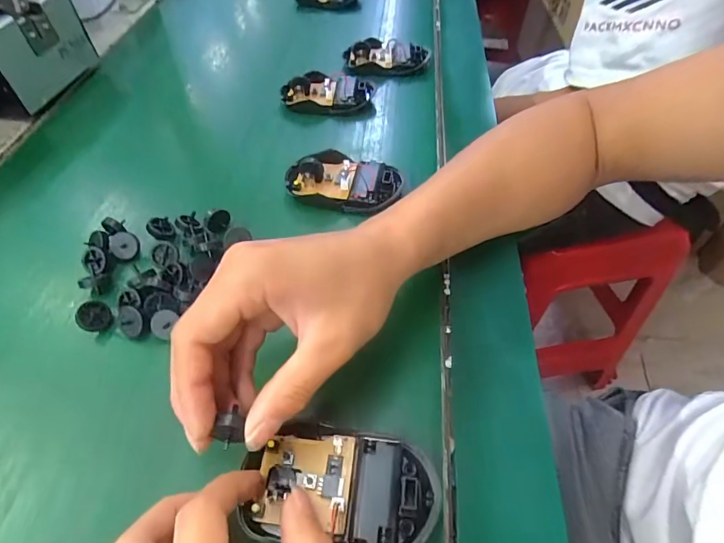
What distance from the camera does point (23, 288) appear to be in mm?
707

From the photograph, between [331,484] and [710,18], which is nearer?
[331,484]

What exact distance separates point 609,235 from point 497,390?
1.838 feet

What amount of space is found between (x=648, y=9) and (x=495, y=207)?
30.9 centimetres

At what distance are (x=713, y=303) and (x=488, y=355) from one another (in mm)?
1273

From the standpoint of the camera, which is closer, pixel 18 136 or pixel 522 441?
pixel 522 441

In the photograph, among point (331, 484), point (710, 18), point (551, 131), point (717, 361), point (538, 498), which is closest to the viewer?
point (331, 484)

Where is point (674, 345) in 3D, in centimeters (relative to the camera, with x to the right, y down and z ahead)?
(80.2, 19.1, 113.3)

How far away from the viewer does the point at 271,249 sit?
0.19 meters

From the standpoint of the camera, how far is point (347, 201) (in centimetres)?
34.0

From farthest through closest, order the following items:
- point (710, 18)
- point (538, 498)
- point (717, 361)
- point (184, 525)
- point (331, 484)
point (717, 361) > point (710, 18) > point (538, 498) > point (331, 484) > point (184, 525)

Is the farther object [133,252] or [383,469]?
[133,252]

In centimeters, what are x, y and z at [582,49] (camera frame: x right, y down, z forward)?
(24.3, -24.5, 48.6)

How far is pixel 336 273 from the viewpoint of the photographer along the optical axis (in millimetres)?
202

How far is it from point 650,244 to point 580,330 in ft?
1.47

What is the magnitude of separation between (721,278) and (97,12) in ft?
5.20

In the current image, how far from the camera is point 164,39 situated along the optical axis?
0.66 meters

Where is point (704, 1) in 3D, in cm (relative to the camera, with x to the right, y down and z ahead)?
(30.6, -24.1, 39.7)

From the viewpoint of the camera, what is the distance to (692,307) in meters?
1.19

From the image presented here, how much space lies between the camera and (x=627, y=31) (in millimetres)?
435

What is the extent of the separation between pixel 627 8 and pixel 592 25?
0.04m

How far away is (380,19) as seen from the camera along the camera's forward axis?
63.3cm

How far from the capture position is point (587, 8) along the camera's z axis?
463mm
